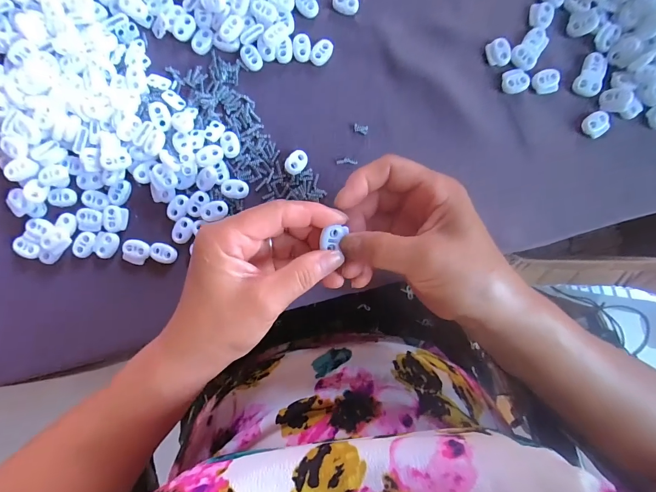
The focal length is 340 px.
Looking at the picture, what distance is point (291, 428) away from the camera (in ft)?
0.77

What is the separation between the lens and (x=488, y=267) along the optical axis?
19.7cm

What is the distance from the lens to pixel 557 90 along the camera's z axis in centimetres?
28.7

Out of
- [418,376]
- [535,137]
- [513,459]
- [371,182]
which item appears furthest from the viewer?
[535,137]

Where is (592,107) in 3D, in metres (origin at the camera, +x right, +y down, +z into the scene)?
(0.232, -0.121, 0.294)

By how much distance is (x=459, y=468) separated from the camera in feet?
0.52

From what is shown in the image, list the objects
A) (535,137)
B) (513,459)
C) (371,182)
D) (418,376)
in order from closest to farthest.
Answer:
(513,459)
(371,182)
(418,376)
(535,137)

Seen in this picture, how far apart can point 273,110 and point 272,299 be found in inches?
6.83

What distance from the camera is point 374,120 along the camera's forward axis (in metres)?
0.29

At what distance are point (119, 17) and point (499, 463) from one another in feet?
1.35

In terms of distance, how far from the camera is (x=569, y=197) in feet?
1.01

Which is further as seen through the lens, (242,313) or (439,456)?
(242,313)

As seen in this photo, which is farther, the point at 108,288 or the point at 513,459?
the point at 108,288

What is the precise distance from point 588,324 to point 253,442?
2.174 feet

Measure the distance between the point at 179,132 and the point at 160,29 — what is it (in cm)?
9.5

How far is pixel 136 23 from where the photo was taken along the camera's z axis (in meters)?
0.29

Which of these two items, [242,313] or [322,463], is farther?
[242,313]

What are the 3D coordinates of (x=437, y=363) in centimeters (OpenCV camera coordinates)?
(9.6, 10.3, 29.3)

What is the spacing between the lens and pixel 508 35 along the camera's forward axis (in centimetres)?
28.8

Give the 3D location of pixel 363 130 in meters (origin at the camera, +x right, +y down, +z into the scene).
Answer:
(0.030, -0.099, 0.287)

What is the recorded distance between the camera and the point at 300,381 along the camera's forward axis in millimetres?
265

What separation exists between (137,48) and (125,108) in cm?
6.0

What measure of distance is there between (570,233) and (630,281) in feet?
1.75
